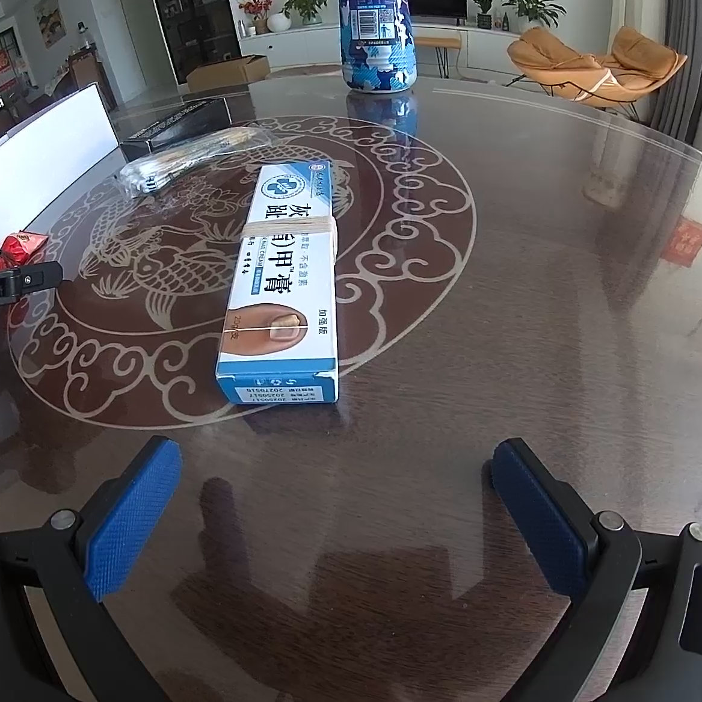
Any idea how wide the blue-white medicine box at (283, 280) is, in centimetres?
Roughly 4.0 cm.

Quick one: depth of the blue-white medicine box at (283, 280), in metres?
0.142 m from the camera.

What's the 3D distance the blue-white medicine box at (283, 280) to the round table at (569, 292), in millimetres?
roughly 135 mm

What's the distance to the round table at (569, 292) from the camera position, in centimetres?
Somewhere near 15.4 cm.

